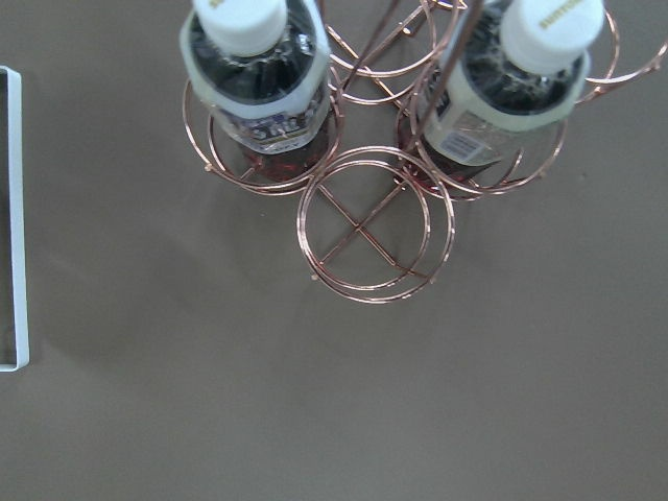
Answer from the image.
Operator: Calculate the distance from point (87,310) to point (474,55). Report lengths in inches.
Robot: 13.0 inches
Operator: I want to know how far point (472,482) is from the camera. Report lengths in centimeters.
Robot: 39.8 centimeters
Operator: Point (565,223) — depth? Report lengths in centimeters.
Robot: 39.0 centimeters
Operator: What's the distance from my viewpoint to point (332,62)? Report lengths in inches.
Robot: 14.9 inches
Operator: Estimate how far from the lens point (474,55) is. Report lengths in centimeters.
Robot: 21.9 centimeters
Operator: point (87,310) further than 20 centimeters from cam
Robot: yes
